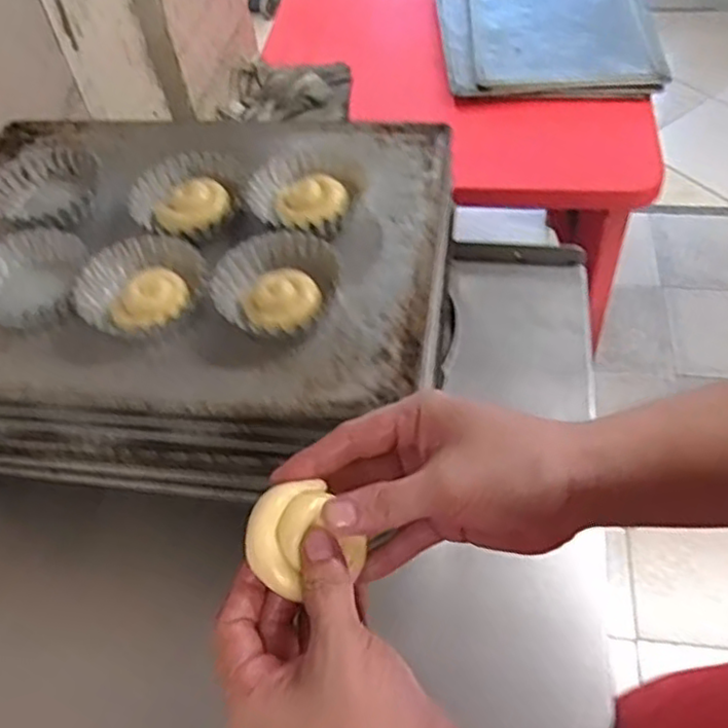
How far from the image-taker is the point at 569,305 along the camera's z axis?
771 mm

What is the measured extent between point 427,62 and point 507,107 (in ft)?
0.822

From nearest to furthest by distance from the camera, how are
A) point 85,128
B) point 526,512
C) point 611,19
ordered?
point 526,512 < point 85,128 < point 611,19

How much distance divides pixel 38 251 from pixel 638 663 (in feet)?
4.198

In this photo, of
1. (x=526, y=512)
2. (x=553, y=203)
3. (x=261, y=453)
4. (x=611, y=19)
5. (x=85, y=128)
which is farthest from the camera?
(x=611, y=19)

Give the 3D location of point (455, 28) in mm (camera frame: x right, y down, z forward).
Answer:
(189, -698, 1465)

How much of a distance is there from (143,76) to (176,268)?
0.598 m

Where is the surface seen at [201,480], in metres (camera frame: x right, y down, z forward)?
(-0.143, 0.102, 0.616)

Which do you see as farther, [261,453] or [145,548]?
[145,548]

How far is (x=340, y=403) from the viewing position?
478mm

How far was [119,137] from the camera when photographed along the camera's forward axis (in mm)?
706

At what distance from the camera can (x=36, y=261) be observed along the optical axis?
60.8cm

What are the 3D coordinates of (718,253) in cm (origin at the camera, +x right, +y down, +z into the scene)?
(101.5, -31.7, 201.7)

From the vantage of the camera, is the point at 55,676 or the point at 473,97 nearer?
the point at 55,676

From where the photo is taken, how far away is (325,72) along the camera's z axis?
141.8cm

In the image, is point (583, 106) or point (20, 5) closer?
point (20, 5)

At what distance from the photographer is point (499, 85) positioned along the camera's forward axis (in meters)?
1.299

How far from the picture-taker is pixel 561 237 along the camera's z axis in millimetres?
1251

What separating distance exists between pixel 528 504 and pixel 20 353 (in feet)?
1.354

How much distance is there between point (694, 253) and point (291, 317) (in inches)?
71.55

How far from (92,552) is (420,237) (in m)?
0.507

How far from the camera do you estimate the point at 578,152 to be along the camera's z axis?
1276 mm

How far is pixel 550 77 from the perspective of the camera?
127.9 centimetres
